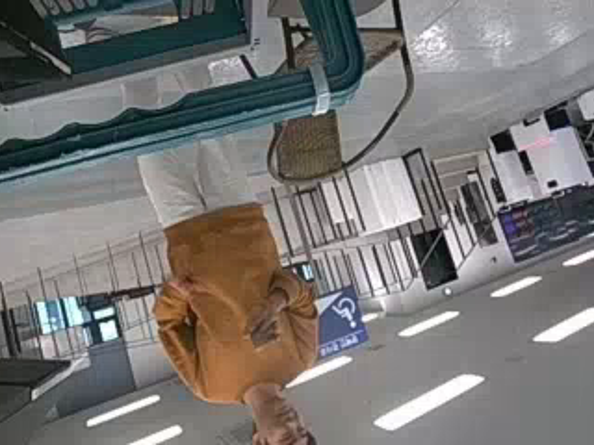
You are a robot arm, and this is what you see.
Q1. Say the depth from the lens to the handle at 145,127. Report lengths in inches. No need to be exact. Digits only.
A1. 5

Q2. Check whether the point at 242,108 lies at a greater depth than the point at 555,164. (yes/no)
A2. No.

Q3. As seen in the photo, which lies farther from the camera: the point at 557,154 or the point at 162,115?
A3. point at 557,154

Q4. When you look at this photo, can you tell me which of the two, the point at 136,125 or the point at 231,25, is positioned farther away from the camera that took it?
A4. point at 231,25

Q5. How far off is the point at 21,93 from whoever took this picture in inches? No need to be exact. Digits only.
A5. 10

